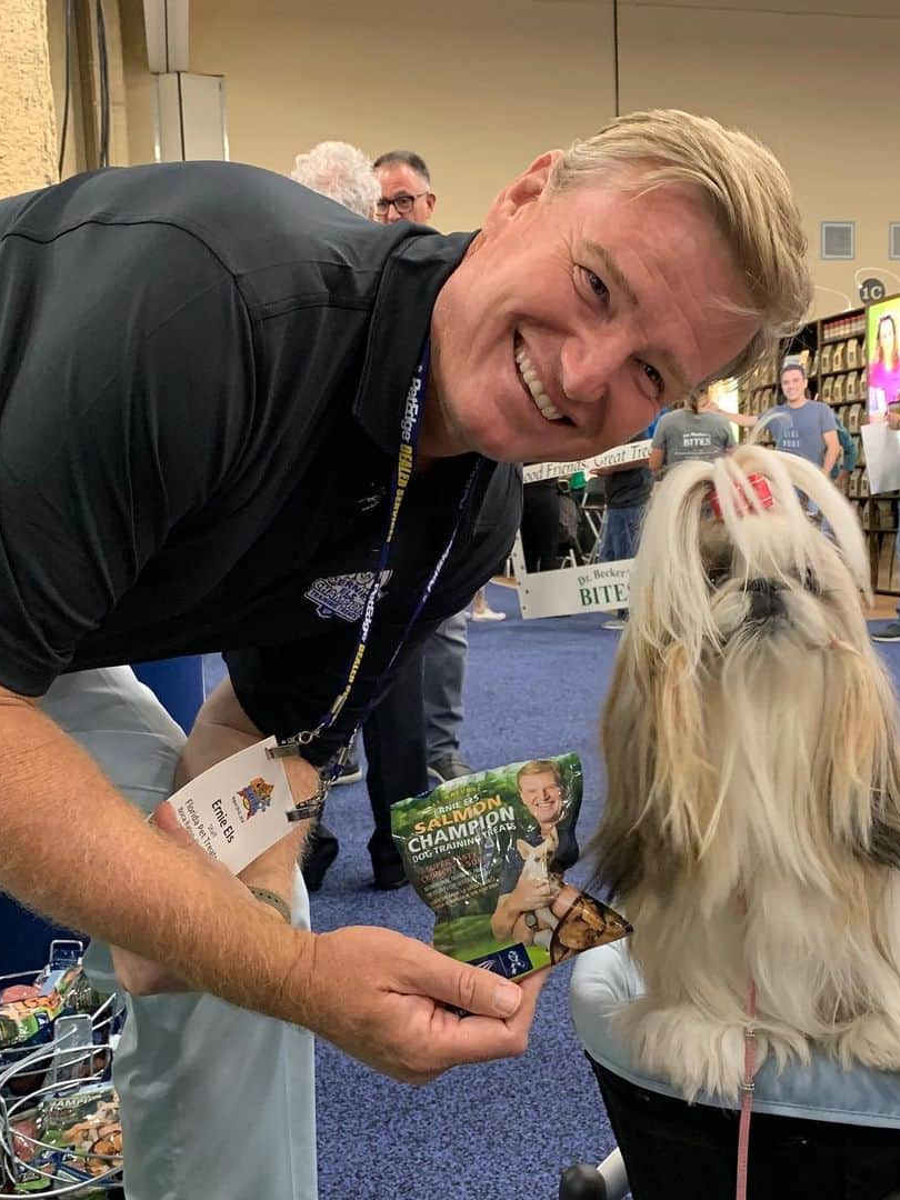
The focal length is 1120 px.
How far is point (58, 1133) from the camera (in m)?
1.52
